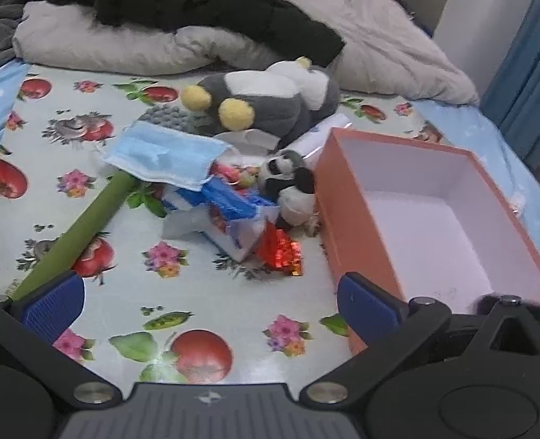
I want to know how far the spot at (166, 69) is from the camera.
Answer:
0.751 meters
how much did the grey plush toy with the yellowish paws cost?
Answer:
Can't tell the plush toy's price from a photo.
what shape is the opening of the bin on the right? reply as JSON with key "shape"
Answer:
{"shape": "rectangular"}
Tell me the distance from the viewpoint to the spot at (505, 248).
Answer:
0.579 meters
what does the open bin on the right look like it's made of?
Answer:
It looks like it's made of plastic.
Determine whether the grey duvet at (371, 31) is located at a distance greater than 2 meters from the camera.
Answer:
no
